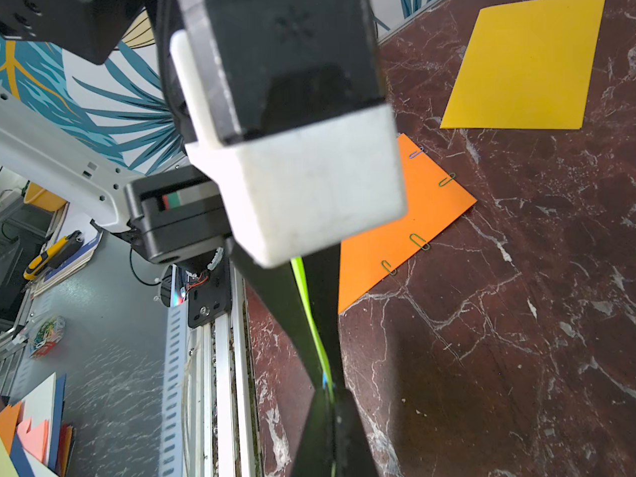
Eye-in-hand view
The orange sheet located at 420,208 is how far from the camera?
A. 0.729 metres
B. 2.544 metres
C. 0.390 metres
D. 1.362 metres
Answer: C. 0.390 metres
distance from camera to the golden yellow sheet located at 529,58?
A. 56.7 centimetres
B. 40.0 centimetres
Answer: B. 40.0 centimetres
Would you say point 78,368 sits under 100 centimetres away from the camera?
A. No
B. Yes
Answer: B. Yes
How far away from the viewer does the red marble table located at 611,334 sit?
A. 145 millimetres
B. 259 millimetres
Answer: B. 259 millimetres
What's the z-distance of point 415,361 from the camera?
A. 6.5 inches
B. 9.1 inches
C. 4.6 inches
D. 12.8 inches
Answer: D. 12.8 inches
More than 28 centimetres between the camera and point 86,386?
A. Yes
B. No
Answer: A. Yes
